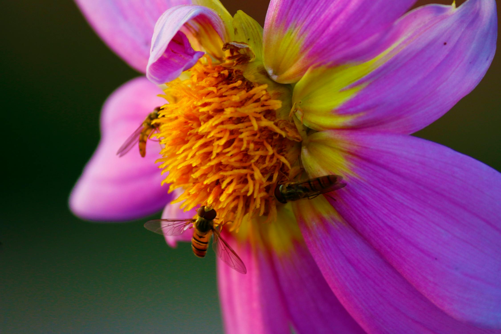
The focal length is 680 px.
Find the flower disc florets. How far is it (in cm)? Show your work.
Position in the image: (225, 143)
Opposite edges: (194, 66), (269, 220)
Apparent span = √((269 - 194)² + (220 - 66)²) = 171 px
Physical span ≈ 2.4 cm
Distance from the camera = focal length × physical span / apparent span = 680 × 2.4 / 171 = 9.5 cm
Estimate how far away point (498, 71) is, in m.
0.137
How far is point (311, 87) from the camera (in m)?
0.095
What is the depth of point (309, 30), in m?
0.092
